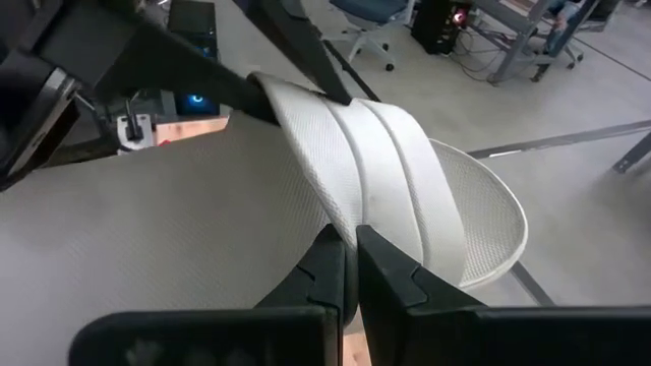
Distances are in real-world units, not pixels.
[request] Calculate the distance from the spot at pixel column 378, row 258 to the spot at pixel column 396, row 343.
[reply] 0.02 meters
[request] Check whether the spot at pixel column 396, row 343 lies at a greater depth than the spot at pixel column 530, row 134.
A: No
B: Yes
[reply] A
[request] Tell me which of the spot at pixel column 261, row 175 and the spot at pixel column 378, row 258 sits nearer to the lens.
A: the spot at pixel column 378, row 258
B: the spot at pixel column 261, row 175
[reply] A
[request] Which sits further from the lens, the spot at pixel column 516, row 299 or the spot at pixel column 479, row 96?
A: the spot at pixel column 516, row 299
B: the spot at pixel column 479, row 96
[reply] B
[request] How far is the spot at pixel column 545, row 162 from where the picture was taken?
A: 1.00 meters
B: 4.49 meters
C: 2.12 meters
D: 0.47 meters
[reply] C
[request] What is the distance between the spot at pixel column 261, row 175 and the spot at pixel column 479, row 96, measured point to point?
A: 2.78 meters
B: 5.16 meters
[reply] A
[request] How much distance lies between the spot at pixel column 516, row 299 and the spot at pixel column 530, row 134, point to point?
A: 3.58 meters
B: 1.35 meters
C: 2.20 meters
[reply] B
